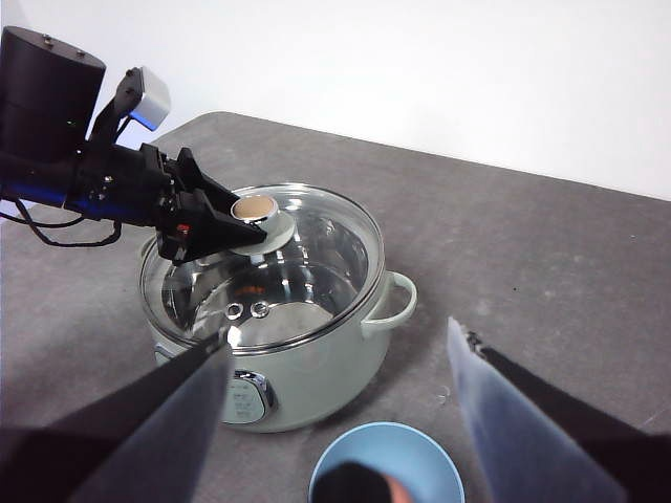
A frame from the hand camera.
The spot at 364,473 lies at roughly 41.1 cm from the camera.
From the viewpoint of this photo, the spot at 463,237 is 68.5 cm away.
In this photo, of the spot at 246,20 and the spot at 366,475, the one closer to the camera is the spot at 366,475.
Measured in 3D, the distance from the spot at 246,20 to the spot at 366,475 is 85.3 cm.
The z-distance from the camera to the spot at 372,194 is 78.9 cm.
